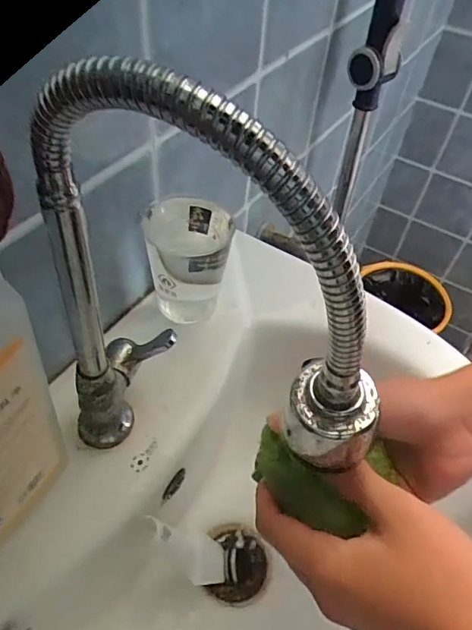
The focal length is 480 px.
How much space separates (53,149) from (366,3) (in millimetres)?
542

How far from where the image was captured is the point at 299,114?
566 millimetres

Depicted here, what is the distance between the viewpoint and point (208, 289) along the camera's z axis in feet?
1.432

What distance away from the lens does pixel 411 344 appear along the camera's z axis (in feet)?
1.467

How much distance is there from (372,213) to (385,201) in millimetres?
48

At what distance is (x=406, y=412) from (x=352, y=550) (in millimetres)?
94

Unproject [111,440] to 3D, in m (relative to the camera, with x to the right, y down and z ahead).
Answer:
(-0.093, 0.094, 0.359)

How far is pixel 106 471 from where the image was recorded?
0.344 m

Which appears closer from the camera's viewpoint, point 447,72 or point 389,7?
point 389,7

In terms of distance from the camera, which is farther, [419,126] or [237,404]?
[419,126]

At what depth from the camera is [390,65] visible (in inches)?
20.74

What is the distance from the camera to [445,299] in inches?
54.35

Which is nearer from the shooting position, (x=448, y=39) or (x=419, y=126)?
(x=448, y=39)

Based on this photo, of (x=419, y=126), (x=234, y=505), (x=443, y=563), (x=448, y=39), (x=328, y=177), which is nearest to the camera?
(x=443, y=563)

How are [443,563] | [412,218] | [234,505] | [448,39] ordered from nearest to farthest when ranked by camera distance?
[443,563], [234,505], [448,39], [412,218]

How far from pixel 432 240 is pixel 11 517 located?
1242 millimetres

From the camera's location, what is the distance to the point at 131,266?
42.7 cm

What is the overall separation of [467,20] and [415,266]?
1.918 ft

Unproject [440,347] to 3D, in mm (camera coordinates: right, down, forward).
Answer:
(189, 30, 444)

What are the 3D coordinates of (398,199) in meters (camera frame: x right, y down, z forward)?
(0.450, -0.321, 1.335)

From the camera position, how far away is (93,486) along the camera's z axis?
332 mm

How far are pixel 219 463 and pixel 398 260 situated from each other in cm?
106.9

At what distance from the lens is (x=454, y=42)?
102.0cm
